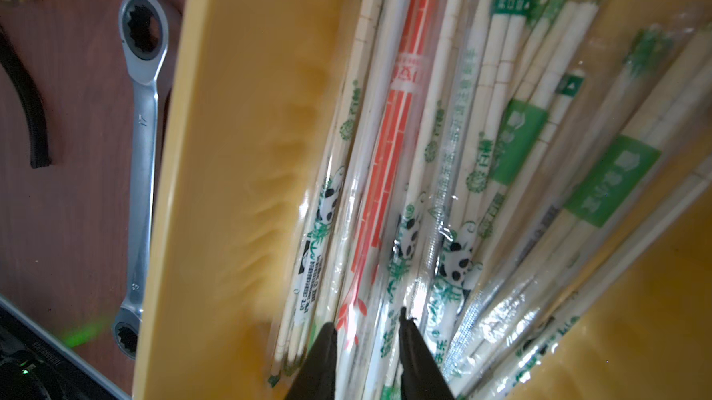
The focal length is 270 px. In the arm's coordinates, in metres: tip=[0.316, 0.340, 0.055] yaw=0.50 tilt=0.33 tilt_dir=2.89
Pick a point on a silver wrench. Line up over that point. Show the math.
Silver wrench: pixel (150, 21)
Going straight down, the gripper lands at: (386, 308)
Offset right in the picture ≈ -0.123 m
Offset up in the picture ≈ 0.114 m
Picture right, in the arm's axes = (cos(yaw), sin(yaw)) = (cos(0.50), sin(0.50)) = (0.878, 0.479)
Picture up, in the arm's axes = (-sin(yaw), cos(yaw)) = (-0.479, 0.878)
Move = offset right · picture right + offset up · picture up = -0.123 · (0.878, 0.479) + 0.114 · (-0.479, 0.878) = (-0.163, 0.041) m
Target = tip + move = (0.316, 0.340) + (-0.163, 0.041) = (0.153, 0.381) m
Length of the move = √((-0.163)² + 0.041²) = 0.168 m
Lined up before moving (within 0.02 m)? 0.168 ≥ 0.02, so no
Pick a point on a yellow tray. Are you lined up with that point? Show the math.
Yellow tray: pixel (265, 39)
Going straight down, the gripper lands at: (386, 308)
Offset right in the picture ≈ -0.034 m
Offset up in the picture ≈ 0.093 m
Picture right, in the arm's axes = (cos(yaw), sin(yaw)) = (cos(0.50), sin(0.50)) = (0.878, 0.479)
Picture up, in the arm's axes = (-sin(yaw), cos(yaw)) = (-0.479, 0.878)
Move = offset right · picture right + offset up · picture up = -0.034 · (0.878, 0.479) + 0.093 · (-0.479, 0.878) = (-0.074, 0.065) m
Target = tip + move = (0.316, 0.340) + (-0.074, 0.065) = (0.242, 0.405) m
Length of the move = √((-0.074)² + 0.065²) = 0.098 m
Lined up (within 0.02 m)? 0.098 ≥ 0.02, so no
